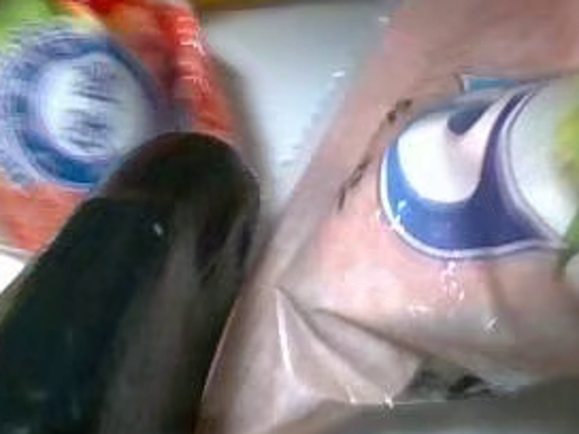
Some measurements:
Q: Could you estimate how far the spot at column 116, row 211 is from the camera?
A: 78 millimetres
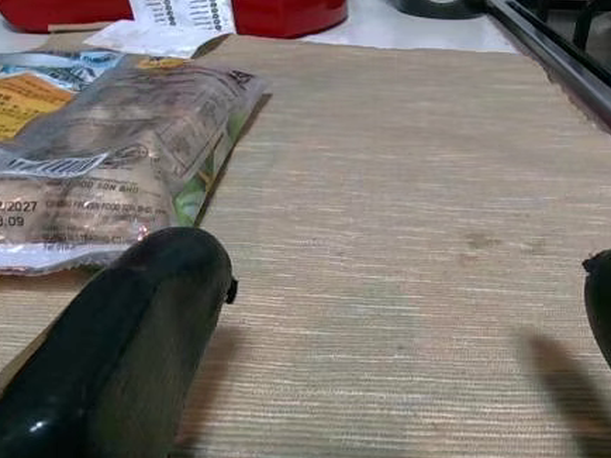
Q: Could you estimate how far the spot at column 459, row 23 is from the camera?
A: 459 millimetres
